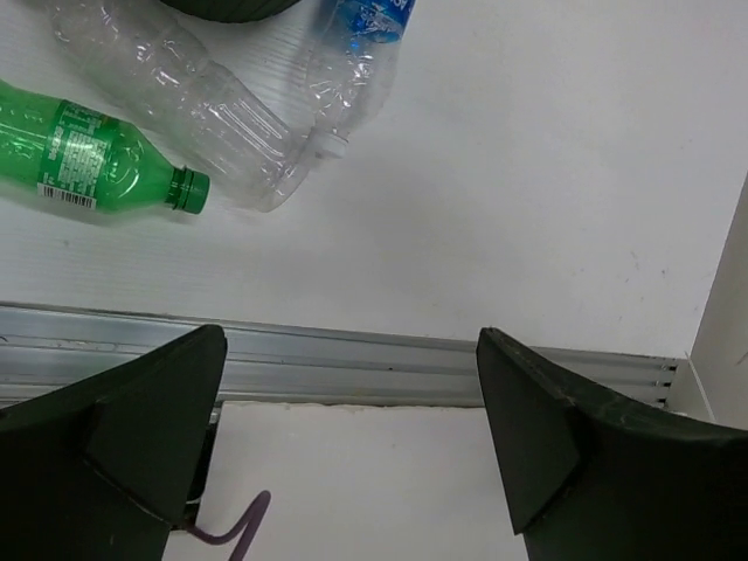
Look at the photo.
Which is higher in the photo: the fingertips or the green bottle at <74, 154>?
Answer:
The green bottle at <74, 154>
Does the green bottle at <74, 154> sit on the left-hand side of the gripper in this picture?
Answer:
Yep
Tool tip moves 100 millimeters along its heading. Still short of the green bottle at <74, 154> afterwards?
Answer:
Yep
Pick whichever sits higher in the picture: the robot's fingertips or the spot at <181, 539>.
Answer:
The robot's fingertips
